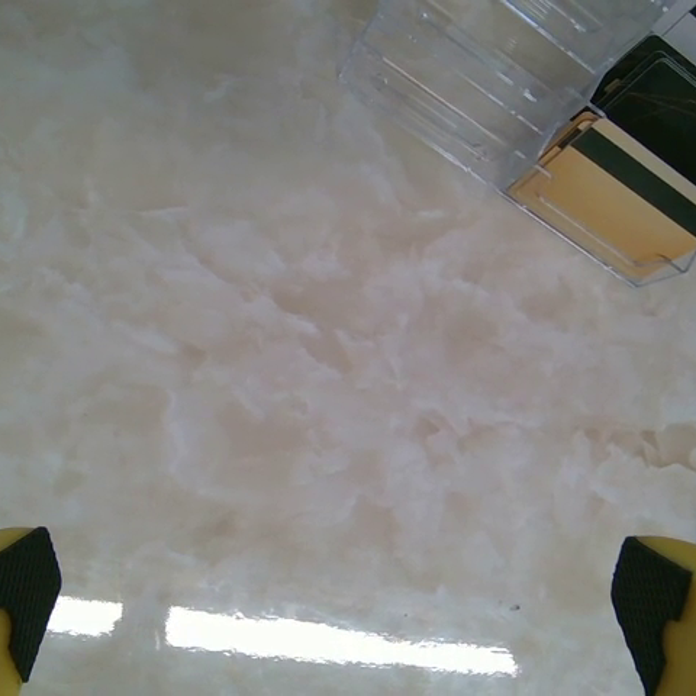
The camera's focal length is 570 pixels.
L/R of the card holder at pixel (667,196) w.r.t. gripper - Right.
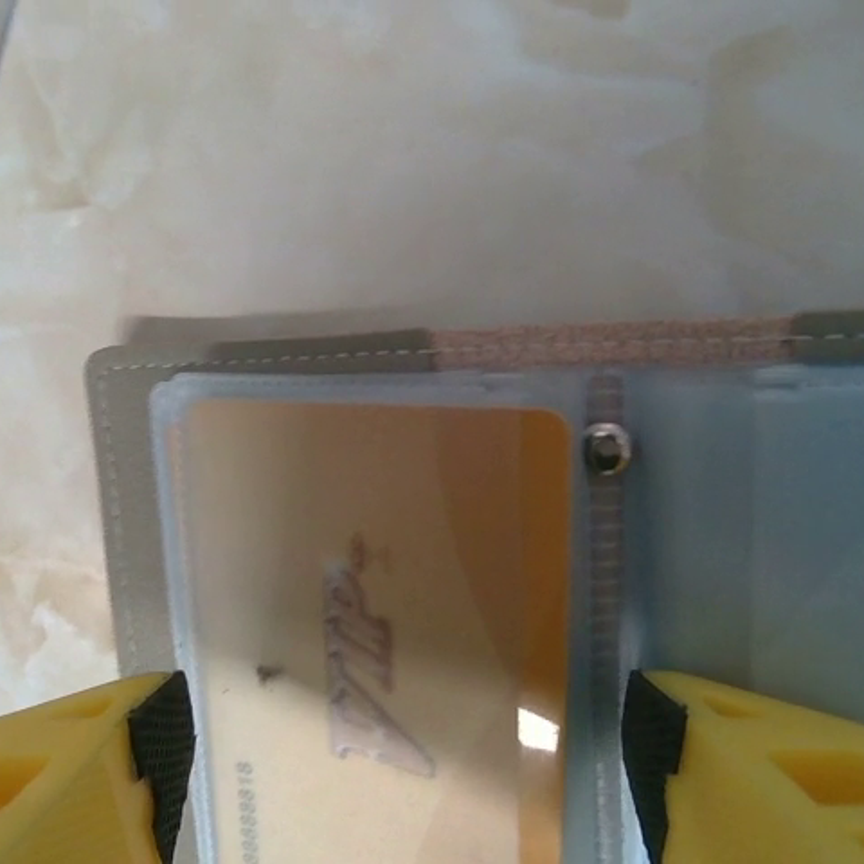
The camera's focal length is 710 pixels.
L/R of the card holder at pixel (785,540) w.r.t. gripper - Right.
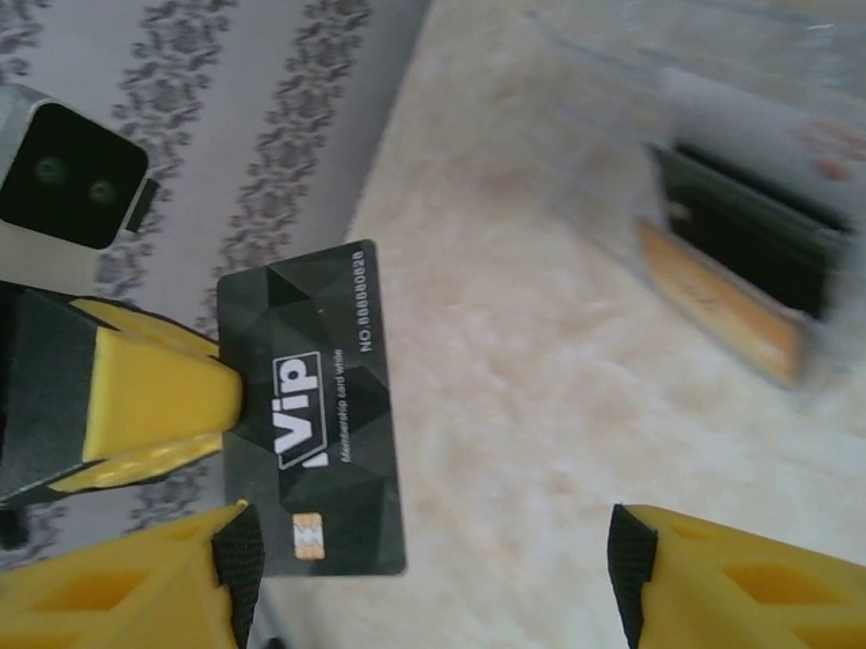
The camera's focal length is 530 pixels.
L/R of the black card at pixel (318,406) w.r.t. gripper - Left.
